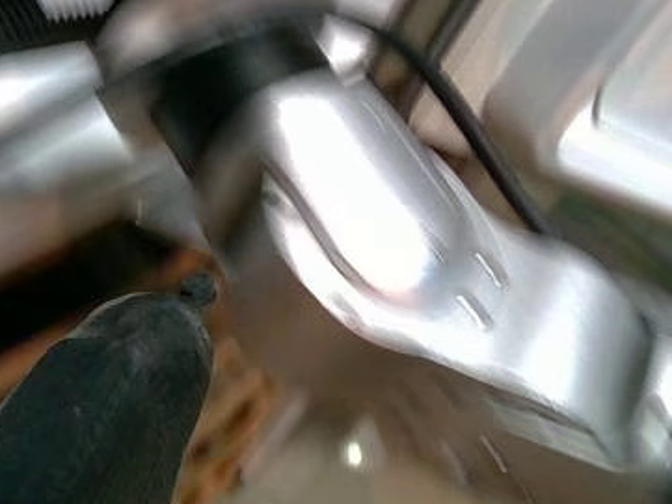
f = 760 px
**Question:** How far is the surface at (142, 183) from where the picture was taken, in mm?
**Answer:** about 320 millimetres

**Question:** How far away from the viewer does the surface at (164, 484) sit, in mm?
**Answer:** about 87 millimetres

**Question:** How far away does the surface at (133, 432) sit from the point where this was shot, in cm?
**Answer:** about 7.5 centimetres

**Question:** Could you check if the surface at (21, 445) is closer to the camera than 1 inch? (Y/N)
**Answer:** N

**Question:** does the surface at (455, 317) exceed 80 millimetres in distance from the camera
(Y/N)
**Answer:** Y

